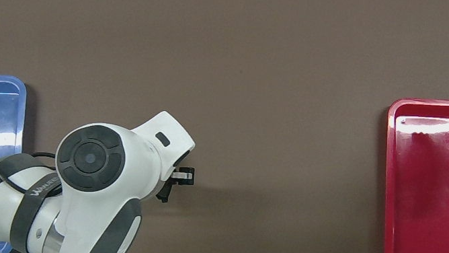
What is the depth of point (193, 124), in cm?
87.1
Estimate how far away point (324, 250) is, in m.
0.842
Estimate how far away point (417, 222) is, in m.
0.844
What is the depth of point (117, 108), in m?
0.877
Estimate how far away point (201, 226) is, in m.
0.848
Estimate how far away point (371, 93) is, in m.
0.875
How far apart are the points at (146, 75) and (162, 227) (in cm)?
29.0
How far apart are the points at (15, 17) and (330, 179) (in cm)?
67.7
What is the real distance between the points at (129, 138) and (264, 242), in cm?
43.0
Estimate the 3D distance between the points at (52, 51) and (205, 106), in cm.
31.2
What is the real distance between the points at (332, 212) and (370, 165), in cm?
11.3
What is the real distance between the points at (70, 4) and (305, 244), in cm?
64.2
